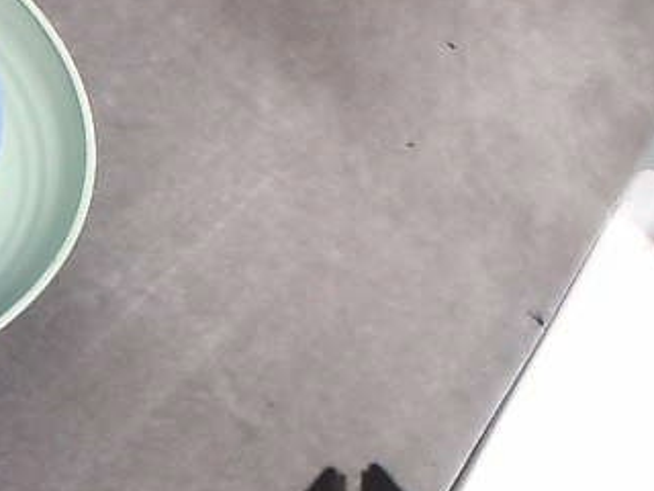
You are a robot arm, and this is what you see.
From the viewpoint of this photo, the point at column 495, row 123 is 19.8 in away.
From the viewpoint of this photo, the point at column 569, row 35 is 22.4 in away.
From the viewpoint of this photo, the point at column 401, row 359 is 15.9 in away.
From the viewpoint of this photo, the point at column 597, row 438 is 16.9 in away.
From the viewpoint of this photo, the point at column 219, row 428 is 13.8 in away.
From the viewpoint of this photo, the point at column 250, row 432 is 14.0 in away.
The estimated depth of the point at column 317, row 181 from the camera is 16.8 in.
